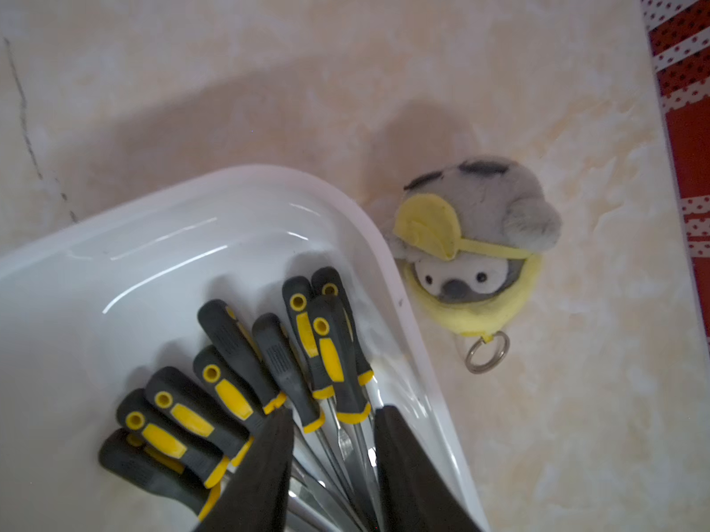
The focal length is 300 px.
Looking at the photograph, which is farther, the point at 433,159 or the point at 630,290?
the point at 630,290

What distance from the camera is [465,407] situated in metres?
0.191

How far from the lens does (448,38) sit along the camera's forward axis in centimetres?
18.5

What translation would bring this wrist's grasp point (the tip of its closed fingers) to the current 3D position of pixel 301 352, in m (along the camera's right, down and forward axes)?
(-0.022, -0.006, 0.065)

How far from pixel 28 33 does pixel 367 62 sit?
183 millimetres

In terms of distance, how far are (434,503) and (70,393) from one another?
7.43 inches

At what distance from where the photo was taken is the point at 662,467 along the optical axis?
221 mm

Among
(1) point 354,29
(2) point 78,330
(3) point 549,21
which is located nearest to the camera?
(2) point 78,330

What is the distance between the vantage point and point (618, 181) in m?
0.209

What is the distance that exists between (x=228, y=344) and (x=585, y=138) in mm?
247

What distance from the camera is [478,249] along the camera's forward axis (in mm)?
131

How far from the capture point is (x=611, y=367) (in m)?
0.211

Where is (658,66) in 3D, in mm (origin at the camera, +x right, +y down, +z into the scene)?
(199, -123, 214)

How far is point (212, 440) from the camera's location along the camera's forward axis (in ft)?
0.499

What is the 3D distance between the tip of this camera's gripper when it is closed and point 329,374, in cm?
5.4

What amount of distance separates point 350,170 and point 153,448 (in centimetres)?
17.7

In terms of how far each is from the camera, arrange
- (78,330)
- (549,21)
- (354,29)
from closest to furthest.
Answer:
1. (78,330)
2. (354,29)
3. (549,21)

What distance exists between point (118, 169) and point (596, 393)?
316mm

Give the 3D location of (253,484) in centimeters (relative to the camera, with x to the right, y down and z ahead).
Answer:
(-2.4, 4.8, 6.9)

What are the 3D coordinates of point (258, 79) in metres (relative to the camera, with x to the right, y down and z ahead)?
(-0.056, -0.099, 0.164)

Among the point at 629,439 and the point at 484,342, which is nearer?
the point at 484,342

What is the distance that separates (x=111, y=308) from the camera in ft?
0.490

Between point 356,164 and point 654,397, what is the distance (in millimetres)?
245

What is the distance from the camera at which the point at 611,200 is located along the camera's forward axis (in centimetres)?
20.8

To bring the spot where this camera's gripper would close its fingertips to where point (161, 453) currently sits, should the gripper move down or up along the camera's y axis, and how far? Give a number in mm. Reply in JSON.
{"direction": "down", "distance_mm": 43}

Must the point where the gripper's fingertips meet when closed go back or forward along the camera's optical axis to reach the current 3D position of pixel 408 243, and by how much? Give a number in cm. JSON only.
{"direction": "forward", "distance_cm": 5.0}
